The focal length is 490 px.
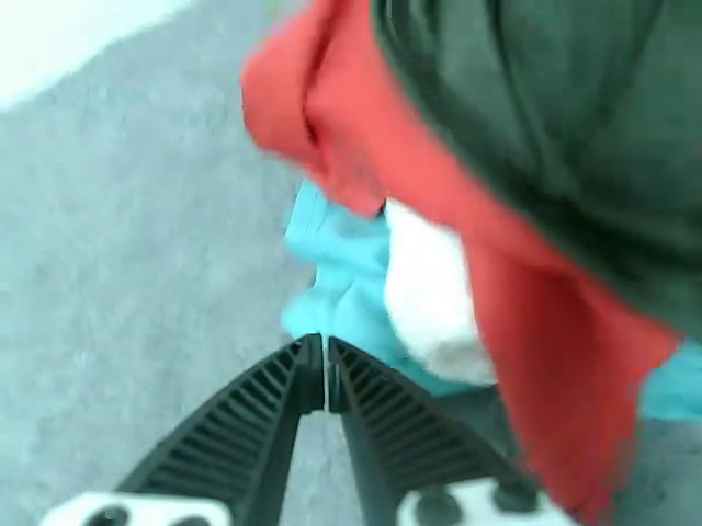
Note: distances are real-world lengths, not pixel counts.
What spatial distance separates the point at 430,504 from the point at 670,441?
13.8cm

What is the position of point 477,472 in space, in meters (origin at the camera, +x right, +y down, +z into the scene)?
(0.021, 0.034, 0.081)

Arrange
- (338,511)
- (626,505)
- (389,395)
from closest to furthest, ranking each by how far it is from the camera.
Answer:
(389,395), (626,505), (338,511)

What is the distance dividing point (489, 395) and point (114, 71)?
1.180ft

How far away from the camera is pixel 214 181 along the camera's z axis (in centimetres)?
29.2

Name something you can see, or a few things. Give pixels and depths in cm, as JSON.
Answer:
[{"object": "teal shirt", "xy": [339, 274], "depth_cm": 22.1}]

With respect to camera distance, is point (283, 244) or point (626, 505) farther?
point (283, 244)

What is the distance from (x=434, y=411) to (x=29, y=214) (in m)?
0.335

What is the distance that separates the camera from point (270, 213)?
267 millimetres

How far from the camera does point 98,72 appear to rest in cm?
38.7

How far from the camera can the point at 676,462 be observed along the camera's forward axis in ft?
0.539

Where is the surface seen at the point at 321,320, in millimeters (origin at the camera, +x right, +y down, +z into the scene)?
(-11, 23, 201)

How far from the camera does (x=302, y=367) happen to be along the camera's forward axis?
4.61 inches

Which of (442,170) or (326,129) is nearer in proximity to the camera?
(442,170)

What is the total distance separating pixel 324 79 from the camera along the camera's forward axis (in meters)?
0.175

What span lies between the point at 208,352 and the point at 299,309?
5.9cm

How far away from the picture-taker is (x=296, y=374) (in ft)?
0.379

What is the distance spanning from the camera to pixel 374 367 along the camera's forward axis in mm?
114
